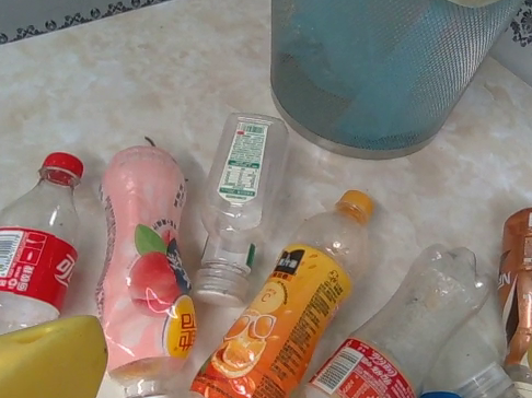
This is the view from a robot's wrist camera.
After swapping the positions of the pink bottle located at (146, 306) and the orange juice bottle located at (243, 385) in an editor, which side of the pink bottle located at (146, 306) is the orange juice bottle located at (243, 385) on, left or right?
left
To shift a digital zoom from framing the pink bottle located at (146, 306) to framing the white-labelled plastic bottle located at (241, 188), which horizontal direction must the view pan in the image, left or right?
right
